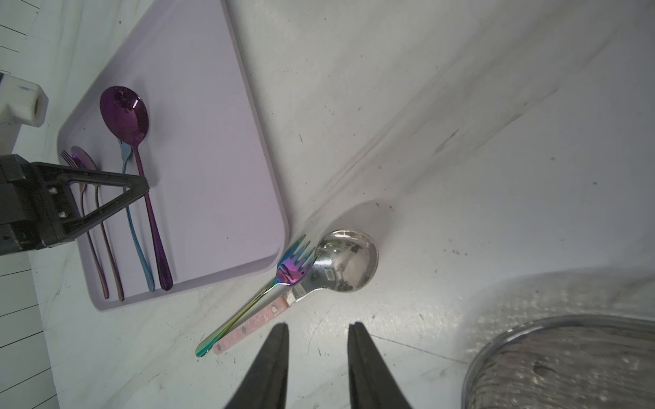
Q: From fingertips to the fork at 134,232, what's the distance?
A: Roughly 0.311 m.
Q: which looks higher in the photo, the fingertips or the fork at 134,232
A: The fork at 134,232 is higher in the photo.
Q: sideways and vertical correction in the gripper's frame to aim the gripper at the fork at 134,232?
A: You'd move 0.241 m to the left and 0.073 m down.
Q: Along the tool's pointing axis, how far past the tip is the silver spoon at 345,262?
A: Around 0.055 m forward.
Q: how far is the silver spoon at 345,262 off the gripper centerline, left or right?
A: Looks like 0.015 m to the right.
